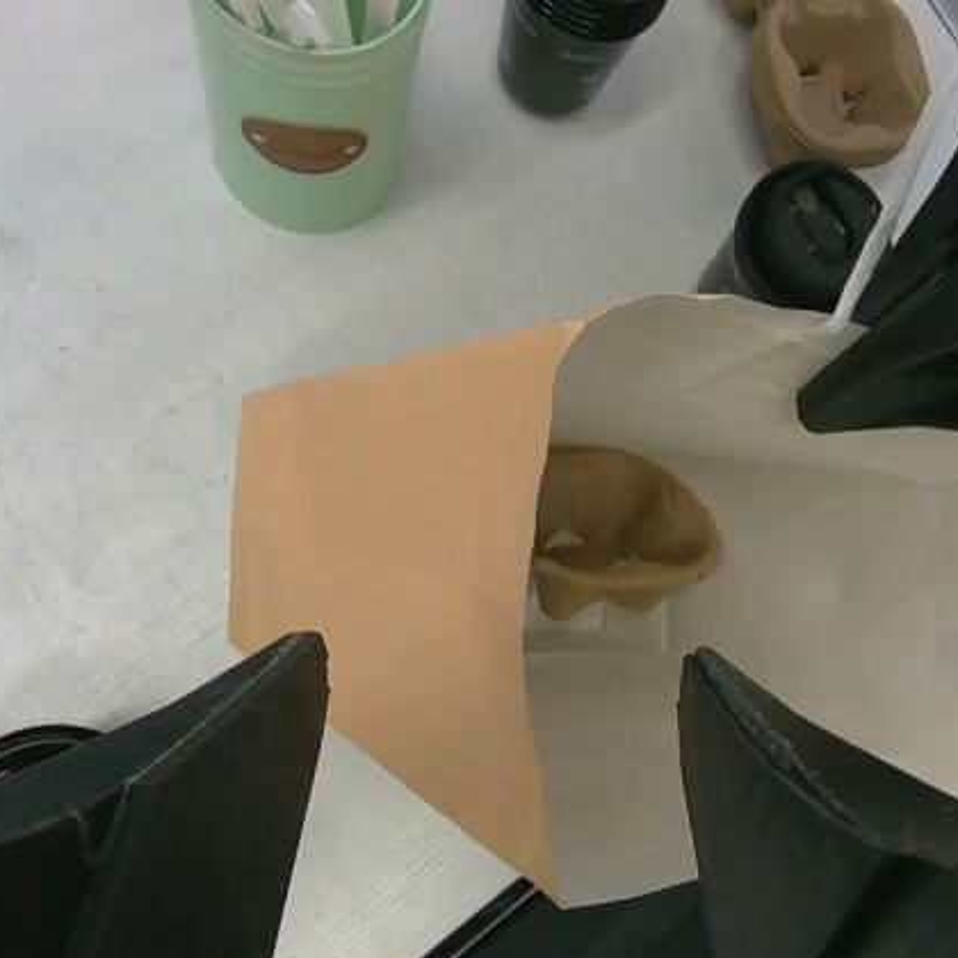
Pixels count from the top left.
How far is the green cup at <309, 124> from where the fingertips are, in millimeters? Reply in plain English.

Straight-line range from the fingertips to the green cup at <309, 124>: 347 mm.

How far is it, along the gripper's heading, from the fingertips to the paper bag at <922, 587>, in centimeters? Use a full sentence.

Moving straight along its axis, the tool tip reaches the level of the paper bag at <922, 587> after 12.1 cm.

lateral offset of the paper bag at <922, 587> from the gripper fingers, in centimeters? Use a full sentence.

With respect to the gripper tips, the lateral displacement of the paper bag at <922, 587> is 14.8 cm to the right.

